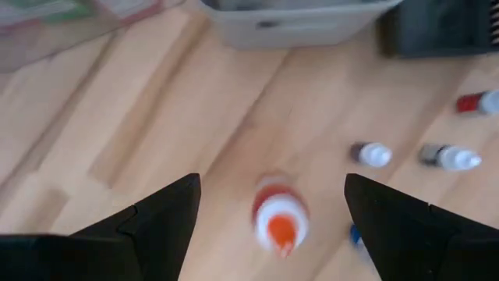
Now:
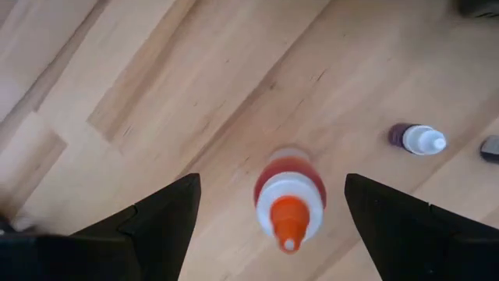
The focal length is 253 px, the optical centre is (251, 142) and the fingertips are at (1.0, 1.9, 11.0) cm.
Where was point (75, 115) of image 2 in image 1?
[75, 170]
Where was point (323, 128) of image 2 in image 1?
[297, 154]
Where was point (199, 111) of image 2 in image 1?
[190, 153]
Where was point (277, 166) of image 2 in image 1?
[269, 189]
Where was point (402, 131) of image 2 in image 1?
[359, 149]
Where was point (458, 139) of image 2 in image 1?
[401, 151]
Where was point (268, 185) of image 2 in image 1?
[263, 207]
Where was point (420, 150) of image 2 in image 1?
[375, 162]
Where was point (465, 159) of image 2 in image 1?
[409, 165]
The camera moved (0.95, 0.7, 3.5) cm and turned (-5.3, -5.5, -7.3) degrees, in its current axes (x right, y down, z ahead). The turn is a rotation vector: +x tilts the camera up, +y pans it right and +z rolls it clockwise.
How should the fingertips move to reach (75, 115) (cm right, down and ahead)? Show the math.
Match in image 1: (75, 170)
Lens distortion: small
Corrected for the turn = (75, 170) rotated by (5.3, 5.5, 7.3) degrees = (109, 126)
Disparity in x = 109 - 75 = 34 px
Pixels from centre = 109 - 251 = -142 px
Depth = (focal length * move right - pixels from centre * move ahead) / disparity = (253 * 0.95 - (-142) * 3.5) / 34 = (240.35 - (-497)) / 34 = 737.35 / 34 = 21.7 cm
Right of the camera ≈ -15.3 cm
Down from the camera ≈ -2.4 cm
Offset = (right, down, depth) - fingertips = (-15.3, -2.4, 21.7) - (1.0, 1.9, 11.0) = (-16.3, -4.3, 10.7) cm
If I closed now, would that point be between the fingertips? no
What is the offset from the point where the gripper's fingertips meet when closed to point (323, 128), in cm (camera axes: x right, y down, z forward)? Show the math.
Match in image 1: (297, 154)
Lens distortion: small
Corrected for the turn = (297, 154) rotated by (5.3, 5.5, 7.3) degrees = (322, 138)
Disparity in y = 138 - 128 = 10 px
Pixels from centre = 138 - 142 = -4 px
Depth = (focal length * move down - pixels from centre * move ahead) / disparity = (253 * 0.7 - (-4) * 3.5) / 10 = (177.1 - (-14)) / 10 = 191.1 / 10 = 19.1 cm
Right of the camera = (x - centre x) * depth / focal length = (323 - 251) * 19.1 / 253 = 5.4 cm
Down from the camera = (y - centre y) * depth / focal length = (128 - 142) * 19.1 / 253 = -1.1 cm
Offset = (right, down, depth) - fingertips = (5.4, -1.1, 19.1) - (1.0, 1.9, 11.0) = (4.4, -3.0, 8.1) cm
If I closed now, would that point be between the fingertips? no
